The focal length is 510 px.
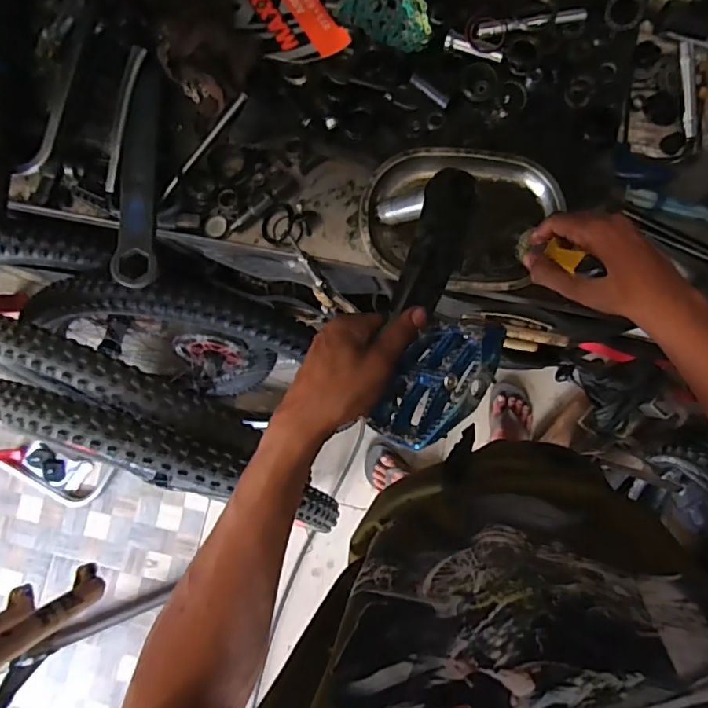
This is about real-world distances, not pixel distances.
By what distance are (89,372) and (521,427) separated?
39.20 inches

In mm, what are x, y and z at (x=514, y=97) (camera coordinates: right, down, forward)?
(187, -300, 565)

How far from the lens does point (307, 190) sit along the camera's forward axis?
608 millimetres

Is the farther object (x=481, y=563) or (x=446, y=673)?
(x=481, y=563)

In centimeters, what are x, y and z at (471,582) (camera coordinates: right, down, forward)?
(7.3, 13.8, 31.6)

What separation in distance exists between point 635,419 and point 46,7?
4.445ft

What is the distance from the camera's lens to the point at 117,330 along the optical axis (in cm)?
119.1

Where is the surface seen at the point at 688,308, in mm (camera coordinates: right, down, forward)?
(277, -38, 396)

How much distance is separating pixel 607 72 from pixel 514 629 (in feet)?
1.930

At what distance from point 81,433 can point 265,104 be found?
20.95 inches

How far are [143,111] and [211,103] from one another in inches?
2.93

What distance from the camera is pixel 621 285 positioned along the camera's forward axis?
41.4 centimetres

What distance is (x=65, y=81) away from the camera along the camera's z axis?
0.558 meters

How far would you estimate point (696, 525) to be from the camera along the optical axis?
4.025ft

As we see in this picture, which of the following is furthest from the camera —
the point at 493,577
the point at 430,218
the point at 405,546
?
the point at 430,218

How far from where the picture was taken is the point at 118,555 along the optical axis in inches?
60.34

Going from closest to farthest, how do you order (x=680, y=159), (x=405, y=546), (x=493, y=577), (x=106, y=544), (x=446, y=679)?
(x=446, y=679)
(x=493, y=577)
(x=405, y=546)
(x=680, y=159)
(x=106, y=544)

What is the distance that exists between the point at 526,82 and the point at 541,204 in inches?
5.71

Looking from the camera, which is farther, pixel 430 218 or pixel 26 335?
pixel 26 335

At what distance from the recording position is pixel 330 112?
1.936 ft

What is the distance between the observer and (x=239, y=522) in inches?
14.46

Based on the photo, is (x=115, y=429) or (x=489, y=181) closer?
(x=489, y=181)

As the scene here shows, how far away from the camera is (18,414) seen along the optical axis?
0.825m
